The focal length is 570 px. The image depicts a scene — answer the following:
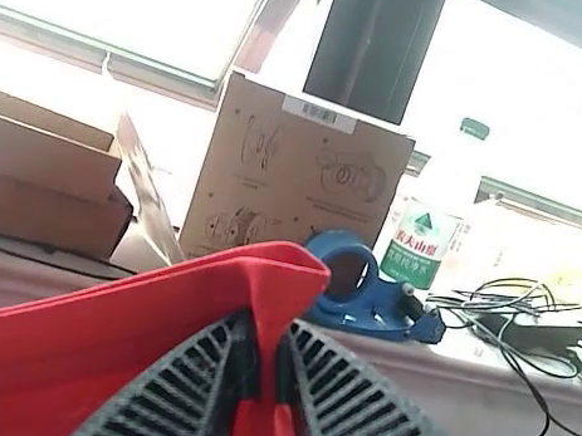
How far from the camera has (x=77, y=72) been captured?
2.870ft

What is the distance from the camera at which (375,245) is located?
2.003 ft

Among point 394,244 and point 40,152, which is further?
point 394,244

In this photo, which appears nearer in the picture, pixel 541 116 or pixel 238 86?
pixel 238 86

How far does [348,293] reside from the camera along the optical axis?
0.538 meters

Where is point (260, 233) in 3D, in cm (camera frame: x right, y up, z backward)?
(-2.8, -1.4, -52.1)

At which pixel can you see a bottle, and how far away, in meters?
(426, 230), 0.581 meters

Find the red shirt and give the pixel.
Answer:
(44,363)

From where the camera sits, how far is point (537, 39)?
86.4 cm

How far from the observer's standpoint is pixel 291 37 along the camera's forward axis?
821 millimetres

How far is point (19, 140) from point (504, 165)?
85.8cm

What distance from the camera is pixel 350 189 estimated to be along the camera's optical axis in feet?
1.737

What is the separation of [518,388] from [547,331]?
0.093 m

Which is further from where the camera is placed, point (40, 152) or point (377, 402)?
point (40, 152)

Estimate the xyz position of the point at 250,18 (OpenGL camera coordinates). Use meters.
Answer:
(-0.058, 0.288, -0.829)

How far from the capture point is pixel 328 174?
0.521 m

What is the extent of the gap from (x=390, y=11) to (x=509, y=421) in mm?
448

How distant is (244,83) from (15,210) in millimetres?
208

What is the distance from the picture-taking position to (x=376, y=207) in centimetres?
54.1
